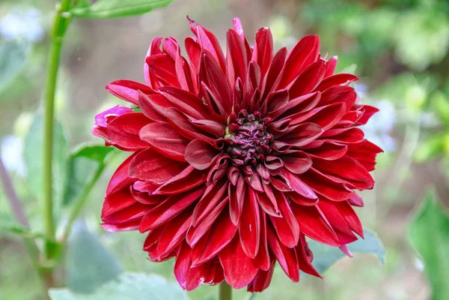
i wonder if the layered petal rosette is wider than 20 cm
No

How long is the dark crimson petal at x=250, y=224 in reality?
Approximately 2.8 cm

How wide does the hand have to open to take the dark crimson petal at x=250, y=224?
Approximately 0.8 cm

What's the 3D distance the green stem at x=81, y=203 to the flower center at x=248, y=139?
Approximately 12.7 cm

farther from camera: the flower center or the green stem at x=81, y=203?
The green stem

